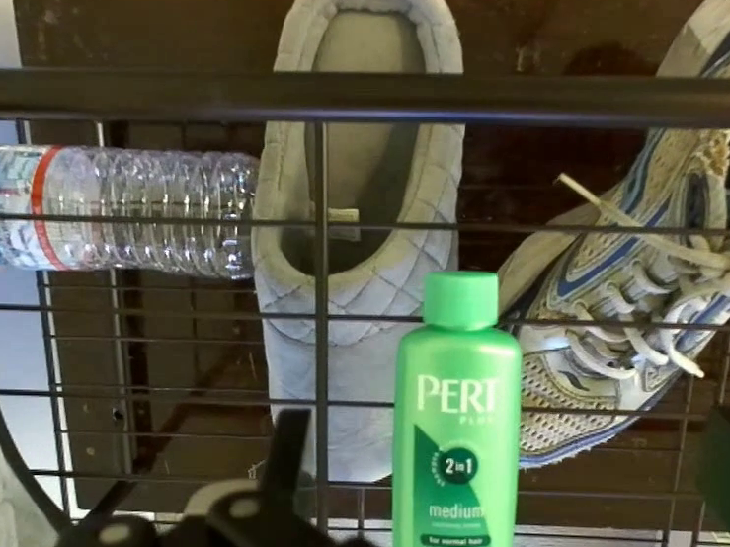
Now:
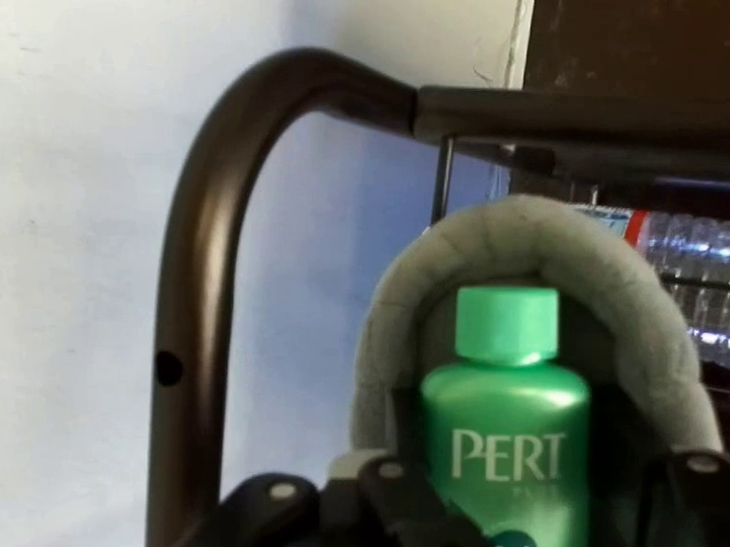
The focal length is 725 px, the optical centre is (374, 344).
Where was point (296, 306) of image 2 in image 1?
out of view
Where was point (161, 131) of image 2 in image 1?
out of view
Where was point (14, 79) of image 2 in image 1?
out of view
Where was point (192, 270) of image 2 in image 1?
moved
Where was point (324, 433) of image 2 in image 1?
out of view
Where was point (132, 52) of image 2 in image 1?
out of view
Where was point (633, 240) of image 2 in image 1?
[43, 174]
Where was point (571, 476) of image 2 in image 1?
moved
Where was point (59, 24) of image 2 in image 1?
out of view
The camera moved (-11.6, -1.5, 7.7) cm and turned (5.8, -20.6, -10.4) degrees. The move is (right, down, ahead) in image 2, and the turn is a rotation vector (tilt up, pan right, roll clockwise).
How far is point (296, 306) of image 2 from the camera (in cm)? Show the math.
In image 1: out of view, so can't triangulate
Depth ≈ 74.9 cm
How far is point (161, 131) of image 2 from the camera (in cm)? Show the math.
In image 1: out of view, so can't triangulate
Depth ≈ 53.1 cm
